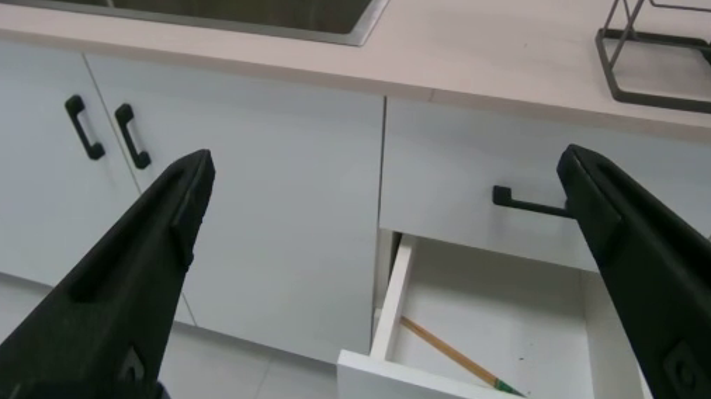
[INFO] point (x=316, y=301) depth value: 79.8cm
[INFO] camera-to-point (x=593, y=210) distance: 11.5cm
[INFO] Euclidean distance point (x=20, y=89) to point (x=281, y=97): 40.9cm
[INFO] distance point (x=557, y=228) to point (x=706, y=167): 16.3cm
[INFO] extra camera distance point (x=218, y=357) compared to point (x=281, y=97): 49.6cm
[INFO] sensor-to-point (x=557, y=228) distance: 56.3cm
